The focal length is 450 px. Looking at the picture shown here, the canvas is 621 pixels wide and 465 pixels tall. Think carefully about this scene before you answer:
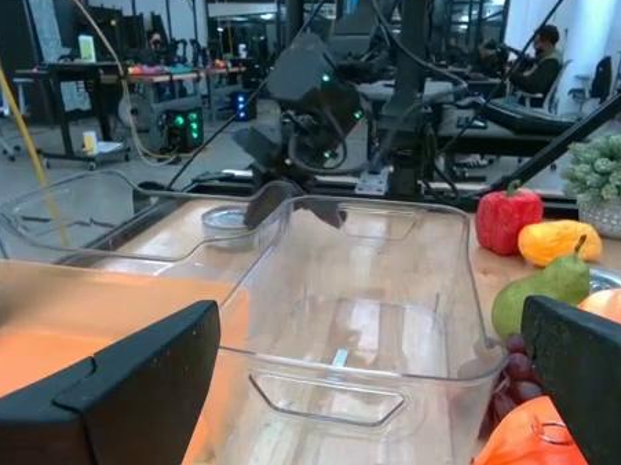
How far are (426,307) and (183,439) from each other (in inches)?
14.75

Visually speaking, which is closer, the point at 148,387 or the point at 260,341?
the point at 148,387

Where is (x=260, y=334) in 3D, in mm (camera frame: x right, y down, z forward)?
(-42, 88, 384)

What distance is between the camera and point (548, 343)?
0.093 meters

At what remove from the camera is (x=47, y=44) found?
3.514 m

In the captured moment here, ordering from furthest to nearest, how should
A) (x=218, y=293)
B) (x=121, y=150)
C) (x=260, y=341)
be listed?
(x=121, y=150) → (x=260, y=341) → (x=218, y=293)

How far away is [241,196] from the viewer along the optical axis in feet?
2.518

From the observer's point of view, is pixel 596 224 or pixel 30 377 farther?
pixel 596 224

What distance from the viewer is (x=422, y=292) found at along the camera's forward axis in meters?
0.462

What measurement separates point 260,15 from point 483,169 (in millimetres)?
3851

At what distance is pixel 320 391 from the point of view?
1.080ft

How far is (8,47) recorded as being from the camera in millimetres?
3427

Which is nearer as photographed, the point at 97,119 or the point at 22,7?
the point at 22,7

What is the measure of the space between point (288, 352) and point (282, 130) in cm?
24.5

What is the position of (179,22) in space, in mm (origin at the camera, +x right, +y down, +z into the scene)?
(-1217, -1960, 4204)

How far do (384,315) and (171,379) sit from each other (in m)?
0.356

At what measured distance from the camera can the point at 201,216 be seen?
2.280ft

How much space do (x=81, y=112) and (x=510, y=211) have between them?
173.24 inches

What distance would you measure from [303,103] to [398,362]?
27.3cm

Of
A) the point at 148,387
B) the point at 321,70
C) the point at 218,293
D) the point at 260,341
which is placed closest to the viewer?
the point at 148,387

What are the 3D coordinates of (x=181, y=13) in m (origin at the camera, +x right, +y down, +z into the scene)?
(-1.202, -2.046, 4.194)

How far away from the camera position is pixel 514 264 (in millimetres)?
520

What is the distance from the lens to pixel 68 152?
4.006m
